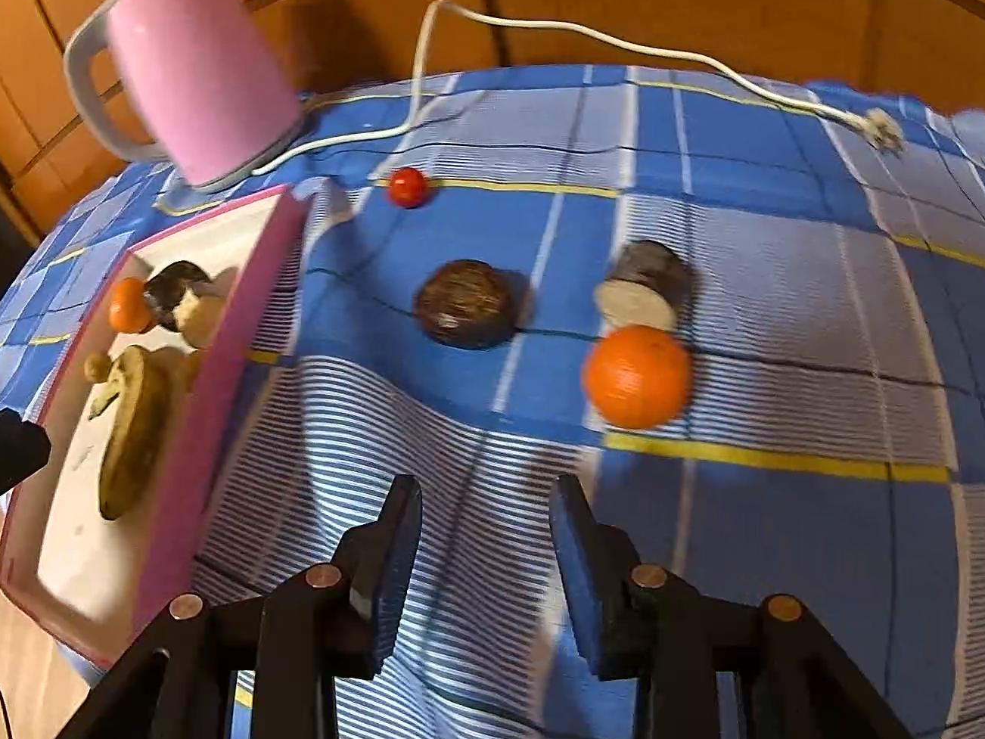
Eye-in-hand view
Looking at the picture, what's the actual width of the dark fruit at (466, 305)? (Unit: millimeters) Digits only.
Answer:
47
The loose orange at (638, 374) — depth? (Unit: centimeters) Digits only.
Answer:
15.0
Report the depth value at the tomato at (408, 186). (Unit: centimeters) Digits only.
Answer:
26.6
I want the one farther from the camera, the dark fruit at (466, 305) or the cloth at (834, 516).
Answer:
dark fruit
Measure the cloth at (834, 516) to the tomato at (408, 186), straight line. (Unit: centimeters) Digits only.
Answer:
27.6
